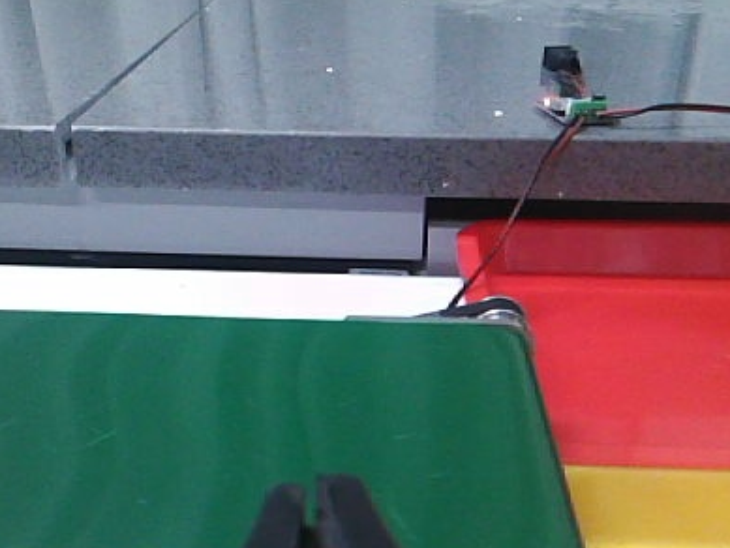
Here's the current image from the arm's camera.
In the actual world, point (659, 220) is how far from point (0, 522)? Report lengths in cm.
44.2 centimetres
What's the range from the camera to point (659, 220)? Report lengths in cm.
58.7 centimetres
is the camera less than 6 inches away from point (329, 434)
no
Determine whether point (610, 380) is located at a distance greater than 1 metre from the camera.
no
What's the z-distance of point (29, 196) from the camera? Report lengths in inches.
22.9 inches
